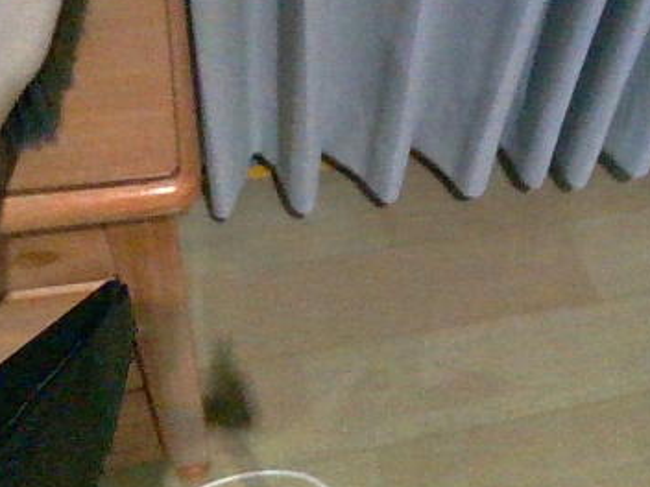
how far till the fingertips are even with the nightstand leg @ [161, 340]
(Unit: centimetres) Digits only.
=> 29.1
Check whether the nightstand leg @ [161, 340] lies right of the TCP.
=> No
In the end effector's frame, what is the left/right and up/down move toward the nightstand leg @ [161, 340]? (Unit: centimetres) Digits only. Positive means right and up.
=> -14.8, -29.7
